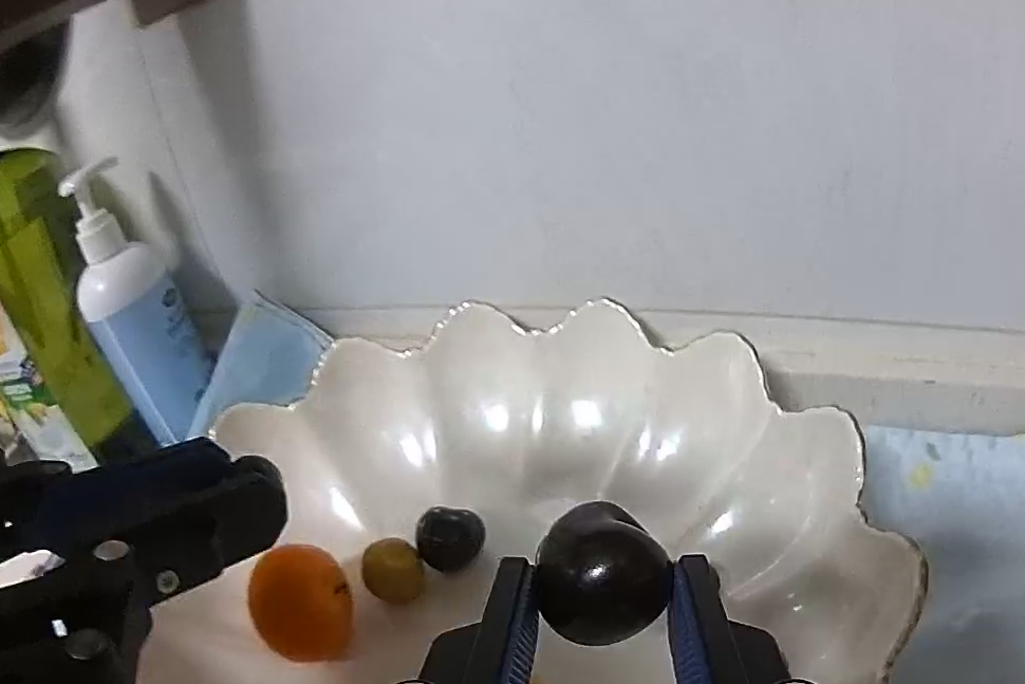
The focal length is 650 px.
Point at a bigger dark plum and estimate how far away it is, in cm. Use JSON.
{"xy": [601, 587], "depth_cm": 11.0}
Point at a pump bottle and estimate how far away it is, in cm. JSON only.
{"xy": [124, 307], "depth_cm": 28.2}
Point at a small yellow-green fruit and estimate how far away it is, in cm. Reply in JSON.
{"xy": [393, 571], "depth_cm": 24.0}
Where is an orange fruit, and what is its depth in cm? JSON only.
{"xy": [300, 603], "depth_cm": 21.0}
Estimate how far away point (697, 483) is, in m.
0.253
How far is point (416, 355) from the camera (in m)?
0.293
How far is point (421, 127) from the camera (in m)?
0.258
